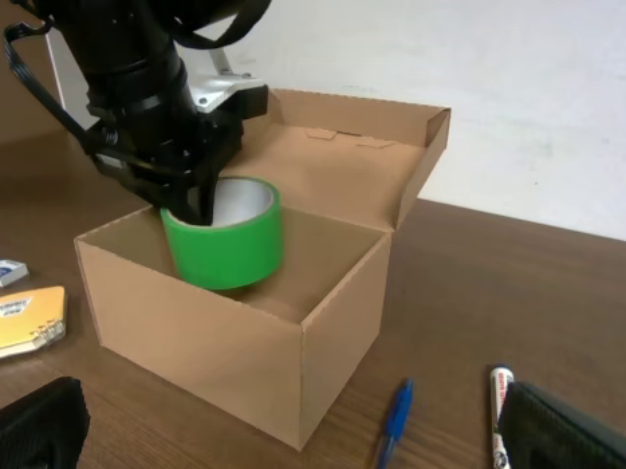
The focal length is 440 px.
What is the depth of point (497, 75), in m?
0.515
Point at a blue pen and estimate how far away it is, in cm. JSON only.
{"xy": [398, 414], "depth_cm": 29.4}
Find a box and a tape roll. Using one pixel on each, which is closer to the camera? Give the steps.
Box: pixel (259, 346), depth ≈ 24.8 cm
Tape roll: pixel (228, 253), depth ≈ 30.5 cm
Depths: 24.8 < 30.5
Answer: box
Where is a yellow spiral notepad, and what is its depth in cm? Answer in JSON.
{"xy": [11, 323], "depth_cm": 36.4}
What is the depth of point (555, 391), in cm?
32.0
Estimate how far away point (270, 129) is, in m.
0.477
